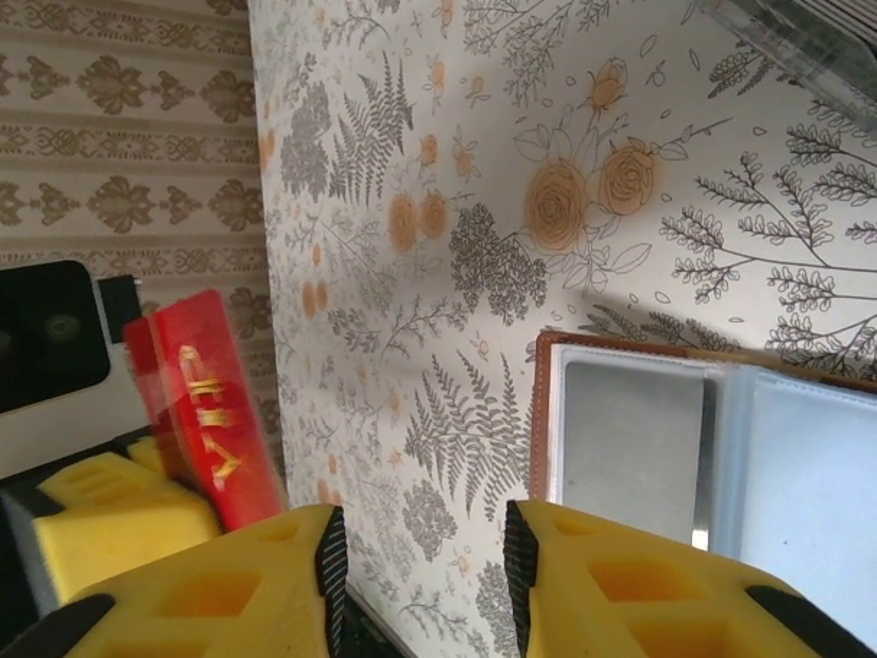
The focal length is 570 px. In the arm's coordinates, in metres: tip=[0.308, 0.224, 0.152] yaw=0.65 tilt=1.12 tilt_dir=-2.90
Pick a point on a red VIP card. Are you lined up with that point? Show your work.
Red VIP card: pixel (181, 347)
Where the gripper would land if it went straight down: (835, 418)
Gap right in the image ≈ -0.032 m
Gap up in the image ≈ 0.029 m
Image right, in the arm's axes = (cos(yaw), sin(yaw)) = (cos(0.65), sin(0.65)) = (0.796, 0.605)
Image up, in the arm's axes = (-sin(yaw), cos(yaw)) = (-0.605, 0.796)
Move = gap right * image right + gap up * image up = -0.032 * (0.796, 0.605) + 0.029 * (-0.605, 0.796) = (-0.043, 0.004) m
Goal = tip + move = (0.308, 0.224) + (-0.043, 0.004) = (0.265, 0.228) m
Length of the move = sqrt((-0.043)^2 + 0.004^2) = 0.043 m
Lined up (within 0.02 m)? 0.043 >= 0.02, so no
